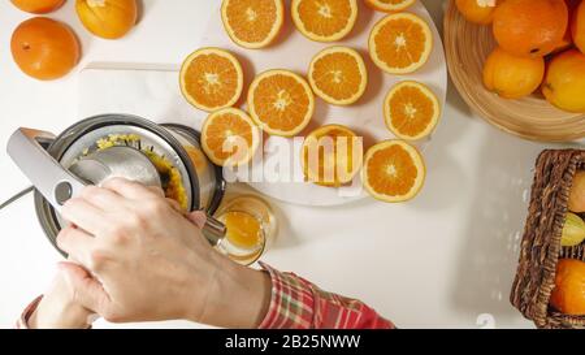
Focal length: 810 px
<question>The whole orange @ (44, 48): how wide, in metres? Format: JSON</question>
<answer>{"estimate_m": 0.072}</answer>
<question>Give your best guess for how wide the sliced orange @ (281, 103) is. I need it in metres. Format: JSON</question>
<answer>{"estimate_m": 0.076}</answer>
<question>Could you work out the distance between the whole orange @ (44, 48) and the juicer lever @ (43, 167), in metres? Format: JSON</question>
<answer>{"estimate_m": 0.313}</answer>
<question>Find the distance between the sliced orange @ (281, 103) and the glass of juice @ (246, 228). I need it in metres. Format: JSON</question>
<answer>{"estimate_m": 0.158}</answer>
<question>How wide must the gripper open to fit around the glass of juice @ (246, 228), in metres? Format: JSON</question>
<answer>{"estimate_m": 0.073}</answer>
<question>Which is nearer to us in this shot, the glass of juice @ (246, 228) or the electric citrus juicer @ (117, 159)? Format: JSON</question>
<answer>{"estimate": "electric citrus juicer"}</answer>
